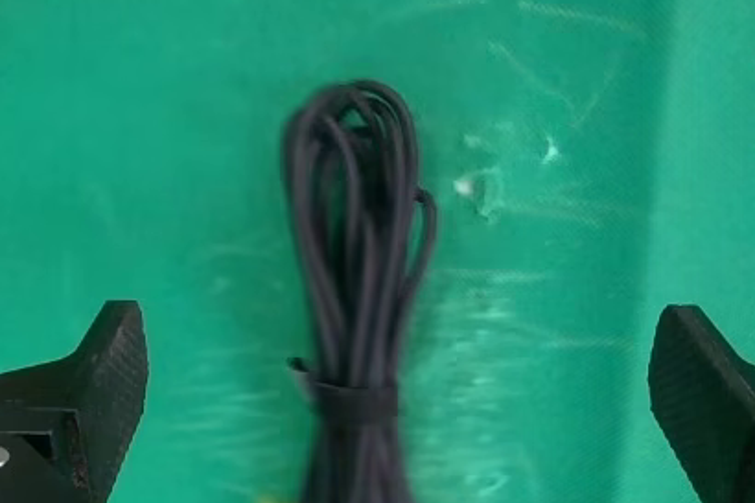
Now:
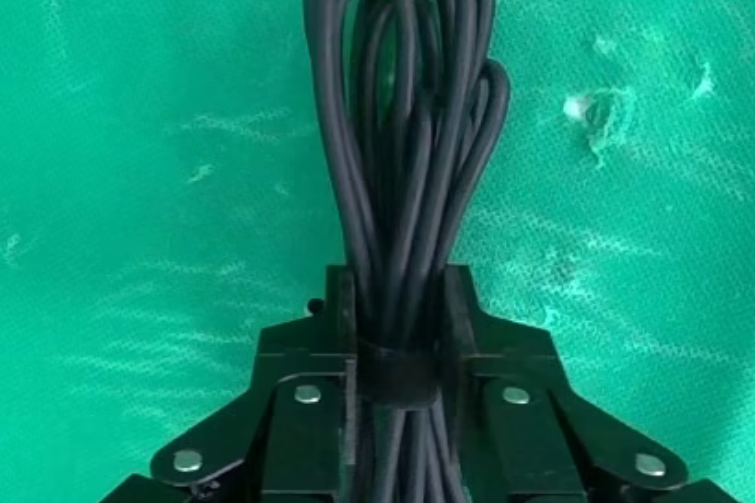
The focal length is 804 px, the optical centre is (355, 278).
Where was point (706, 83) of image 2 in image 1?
[552, 150]
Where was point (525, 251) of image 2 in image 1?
[452, 294]
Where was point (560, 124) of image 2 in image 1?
[455, 200]
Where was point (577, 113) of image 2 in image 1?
[465, 190]
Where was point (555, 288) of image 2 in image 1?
[480, 315]
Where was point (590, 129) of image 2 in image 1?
[475, 201]
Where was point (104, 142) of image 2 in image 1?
[155, 277]
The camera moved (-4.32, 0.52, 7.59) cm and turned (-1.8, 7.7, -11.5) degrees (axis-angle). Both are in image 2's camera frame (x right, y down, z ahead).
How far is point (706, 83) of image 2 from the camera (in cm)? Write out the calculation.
In image 1: (552, 150)
Lens distortion: small
Corrected for the turn = (552, 150) rotated by (1.8, -7.7, 11.5) degrees = (465, 158)
Shift in x = 465 - 706 = -241 px
Pixels from centre = 465 - 355 = 110 px
Depth = (focal length * move right - pixels from centre * move ahead) / shift = (804 * (-4.32) - 110 * 7.59) / (-241) = (-3473.28 - 834.9) / (-241) = -4308.18 / (-241) = 17.9 cm
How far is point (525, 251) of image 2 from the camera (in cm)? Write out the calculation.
In image 1: (452, 294)
Lens distortion: small
Corrected for the turn = (452, 294) rotated by (1.8, -7.7, 11.5) degrees = (342, 277)
Shift in x = 342 - 525 = -183 px
Pixels from centre = 342 - 355 = -13 px
Depth = (focal length * move right - pixels from centre * move ahead) / shift = (804 * (-4.32) - (-13) * 7.59) / (-183) = (-3473.28 - (-98.67)) / (-183) = -3374.61 / (-183) = 18.4 cm
